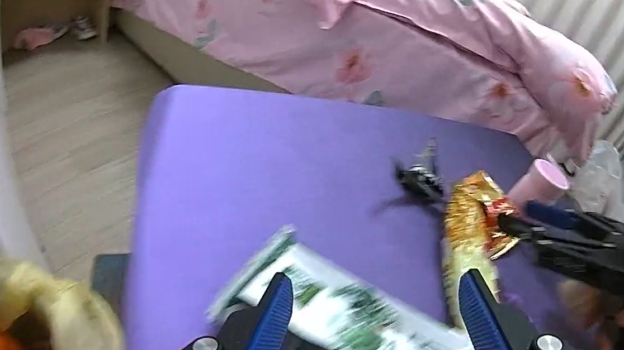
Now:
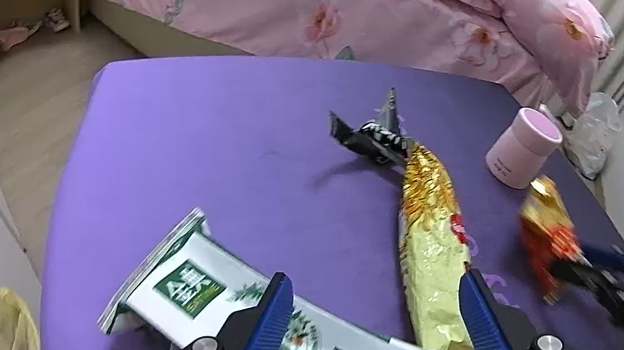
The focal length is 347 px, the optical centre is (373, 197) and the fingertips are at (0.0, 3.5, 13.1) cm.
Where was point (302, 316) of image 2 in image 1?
[386, 310]
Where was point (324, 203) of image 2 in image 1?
[379, 229]
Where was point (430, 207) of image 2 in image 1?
[469, 236]
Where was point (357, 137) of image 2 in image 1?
[406, 178]
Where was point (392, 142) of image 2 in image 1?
[432, 184]
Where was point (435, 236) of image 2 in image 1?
[473, 259]
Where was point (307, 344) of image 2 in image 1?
[392, 329]
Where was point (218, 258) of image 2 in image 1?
[317, 264]
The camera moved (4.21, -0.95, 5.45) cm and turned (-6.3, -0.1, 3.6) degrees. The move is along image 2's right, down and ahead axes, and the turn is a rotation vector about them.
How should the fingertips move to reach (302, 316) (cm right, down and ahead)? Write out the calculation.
Same point in image 1: (386, 310)
Lens distortion: small
Without the rotation = (386, 310) rotated by (6.3, 0.1, -3.6) degrees = (392, 268)
Parallax in x = 392 − 302 = 90 px
Pixels from centre = 392 − 373 = 19 px
Depth = (focal length × move right − pixels from centre × move ahead) / parallax = (347 × 4.21 − 19 × 5.45) / 90 = (1460.87 − 103.55) / 90 = 1357.32 / 90 = 15.1 cm
Right of the camera ≈ -3.3 cm
Down from the camera ≈ 5.5 cm
From the fingertips = (right, down, depth) − fingertips = (-3.3, 5.5, 15.1) − (0.0, 3.5, 13.1) = (-3.3, 2.0, 2.0) cm
Between the fingers? no
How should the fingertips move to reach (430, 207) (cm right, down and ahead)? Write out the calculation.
Same point in image 1: (469, 236)
Lens distortion: too large to triangulate
Estimated depth ≈ 21.5 cm
Right of the camera = (x − centre x) × depth / focal length = (430 − 373) × 21.5 / 347 = 3.5 cm
Down from the camera = (y − centre y) × depth / focal length = (207 − 197) × 21.5 / 347 = 0.6 cm
From the fingertips = (right, down, depth) − fingertips = (3.5, 0.6, 21.5) − (0.0, 3.5, 13.1) = (3.5, -2.9, 8.4) cm
Between the fingers? no
